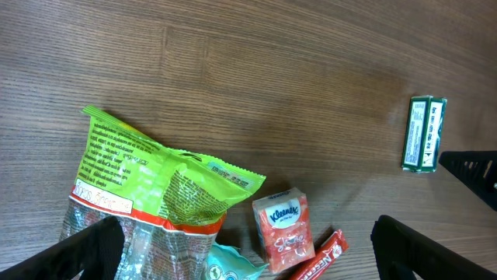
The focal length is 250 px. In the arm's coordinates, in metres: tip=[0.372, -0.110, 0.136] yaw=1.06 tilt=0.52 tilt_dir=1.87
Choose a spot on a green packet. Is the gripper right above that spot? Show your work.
Green packet: pixel (156, 183)
Spot straight below the gripper: (196, 171)
Error right in the picture ≈ -0.030 m
Error up in the picture ≈ -0.006 m
Picture right, in the arm's axes = (cos(yaw), sin(yaw)) = (cos(1.06), sin(1.06)) = (0.489, 0.872)
Picture up, in the arm's axes = (-sin(yaw), cos(yaw)) = (-0.872, 0.489)
Move = error right × picture right + error up × picture up = -0.030 × (0.489, 0.872) + (-0.006) × (-0.872, 0.489) = (-0.009, -0.029) m
Goal = tip + move = (0.372, -0.110) + (-0.009, -0.029) = (0.363, -0.139) m
Length of the move = √((-0.009)² + (-0.029)²) = 0.030 m
Lined up (within 0.02 m)? 0.030 ≥ 0.02, so no
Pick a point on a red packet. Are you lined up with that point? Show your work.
Red packet: pixel (280, 209)
Spot straight below the gripper: (196, 171)
Error right in the picture ≈ 0.083 m
Error up in the picture ≈ -0.045 m
Picture right, in the arm's axes = (cos(yaw), sin(yaw)) = (cos(1.06), sin(1.06)) = (0.489, 0.872)
Picture up, in the arm's axes = (-sin(yaw), cos(yaw)) = (-0.872, 0.489)
Move = error right × picture right + error up × picture up = 0.083 × (0.489, 0.872) + (-0.045) × (-0.872, 0.489) = (0.080, 0.050) m
Goal = tip + move = (0.372, -0.110) + (0.080, 0.050) = (0.452, -0.060) m
Length of the move = √(0.080² + 0.050²) = 0.094 m
Lined up (within 0.02 m)? 0.094 ≥ 0.02, so no
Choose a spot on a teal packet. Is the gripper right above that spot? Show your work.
Teal packet: pixel (228, 267)
Spot straight below the gripper: (196, 171)
Error right in the picture ≈ 0.032 m
Error up in the picture ≈ -0.096 m
Picture right, in the arm's axes = (cos(yaw), sin(yaw)) = (cos(1.06), sin(1.06)) = (0.489, 0.872)
Picture up, in the arm's axes = (-sin(yaw), cos(yaw)) = (-0.872, 0.489)
Move = error right × picture right + error up × picture up = 0.032 × (0.489, 0.872) + (-0.096) × (-0.872, 0.489) = (0.099, -0.019) m
Goal = tip + move = (0.372, -0.110) + (0.099, -0.019) = (0.471, -0.129) m
Length of the move = √(0.099² + (-0.019)²) = 0.101 m
Lined up (within 0.02 m)? 0.101 ≥ 0.02, so no
